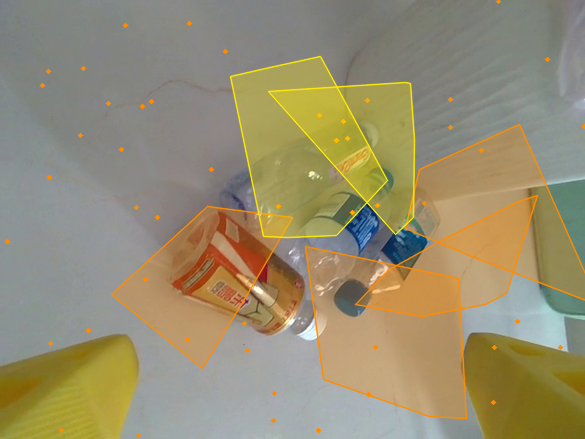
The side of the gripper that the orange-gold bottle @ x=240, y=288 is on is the left.
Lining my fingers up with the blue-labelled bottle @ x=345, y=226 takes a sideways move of 0.043 m to the right.
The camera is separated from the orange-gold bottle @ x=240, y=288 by 0.251 m.
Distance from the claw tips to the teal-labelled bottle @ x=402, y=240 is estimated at 0.280 m.
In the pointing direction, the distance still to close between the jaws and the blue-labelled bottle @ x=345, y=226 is 0.211 m.
